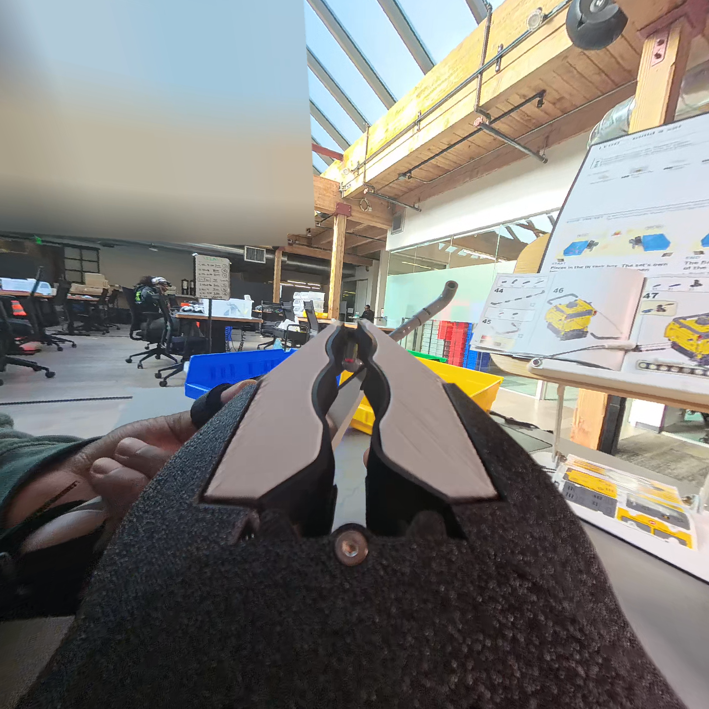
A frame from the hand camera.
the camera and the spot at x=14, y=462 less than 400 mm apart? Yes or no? yes
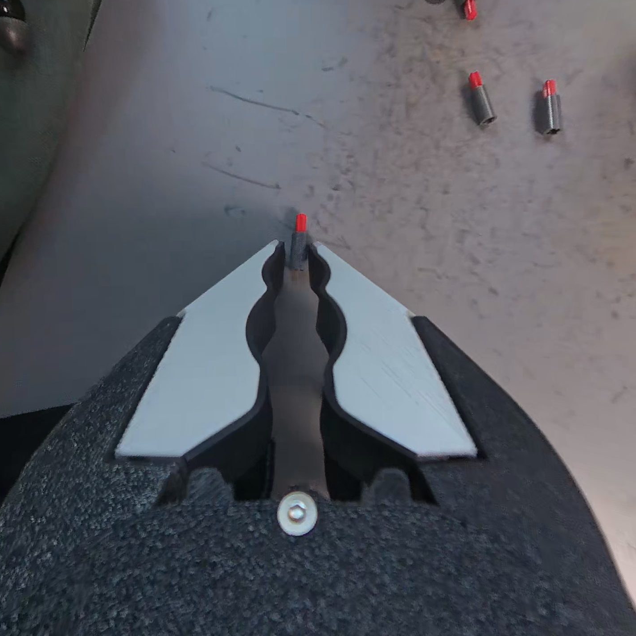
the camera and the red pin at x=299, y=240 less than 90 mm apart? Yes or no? no
